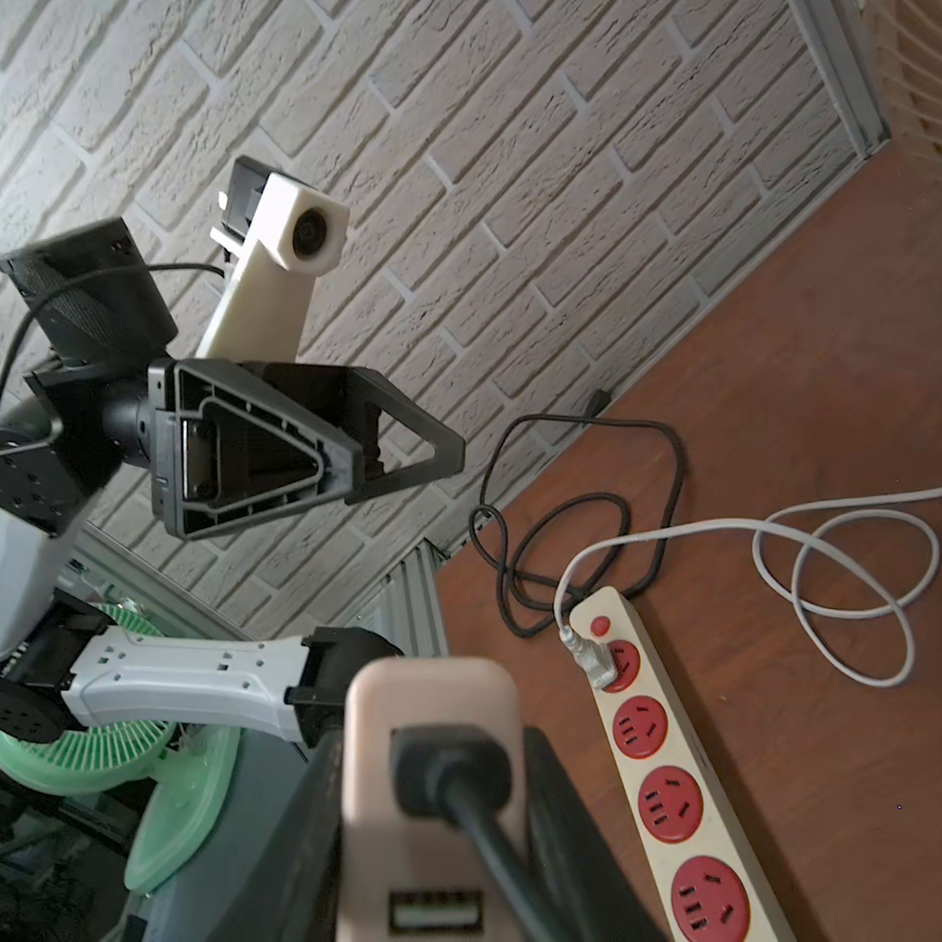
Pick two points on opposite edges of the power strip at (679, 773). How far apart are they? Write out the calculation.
Physical size ~ 4.9 cm
Edge pixels: (628, 798), (707, 760)
Apparent size = sqrt((707 - 628)**2 + (798 - 760)**2) = 88 px
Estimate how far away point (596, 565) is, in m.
0.481
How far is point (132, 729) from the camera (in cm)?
58.7
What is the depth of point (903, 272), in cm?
41.9
